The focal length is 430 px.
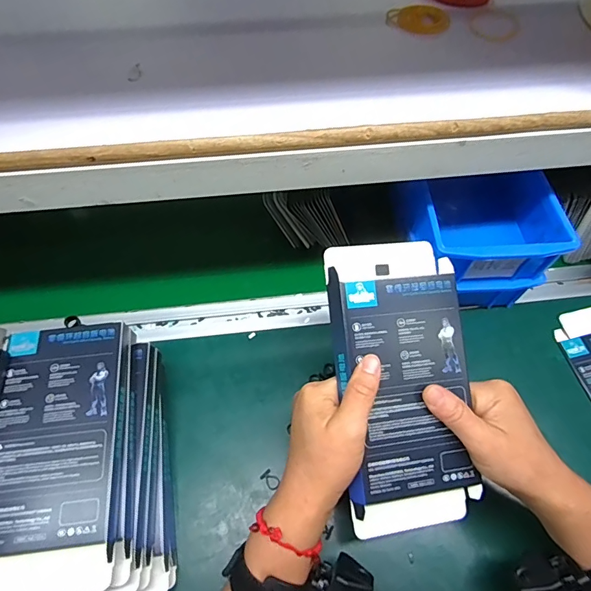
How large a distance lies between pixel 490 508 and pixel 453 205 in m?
0.320

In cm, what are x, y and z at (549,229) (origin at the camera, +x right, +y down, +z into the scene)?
(25.7, -6.7, 43.5)

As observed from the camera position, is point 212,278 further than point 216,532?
Yes

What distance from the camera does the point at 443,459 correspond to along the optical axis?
32.8cm

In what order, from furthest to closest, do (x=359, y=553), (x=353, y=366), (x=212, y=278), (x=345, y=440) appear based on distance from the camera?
1. (x=212, y=278)
2. (x=359, y=553)
3. (x=353, y=366)
4. (x=345, y=440)

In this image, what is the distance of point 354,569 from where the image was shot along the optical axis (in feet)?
1.073

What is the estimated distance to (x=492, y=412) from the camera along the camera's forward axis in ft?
1.064

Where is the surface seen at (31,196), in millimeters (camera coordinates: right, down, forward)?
(-203, -76, 329)

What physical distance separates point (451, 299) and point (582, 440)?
24.5 cm

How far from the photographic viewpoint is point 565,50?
381 millimetres

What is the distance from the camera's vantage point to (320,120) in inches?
13.01

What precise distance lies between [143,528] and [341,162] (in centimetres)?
32.9

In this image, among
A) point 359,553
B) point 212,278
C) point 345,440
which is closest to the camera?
point 345,440

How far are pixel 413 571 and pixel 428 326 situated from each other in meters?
0.218

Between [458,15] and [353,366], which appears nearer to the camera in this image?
[353,366]

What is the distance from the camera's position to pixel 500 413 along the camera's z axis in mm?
322

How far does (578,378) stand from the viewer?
0.463m

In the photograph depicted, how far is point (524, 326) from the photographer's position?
1.603ft

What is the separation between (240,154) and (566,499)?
346 mm

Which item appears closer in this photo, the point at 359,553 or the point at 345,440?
the point at 345,440

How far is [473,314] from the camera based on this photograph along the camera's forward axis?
0.496 m

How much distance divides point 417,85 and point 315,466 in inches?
12.18

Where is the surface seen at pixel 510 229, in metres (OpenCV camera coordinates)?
(0.243, -0.075, 0.485)
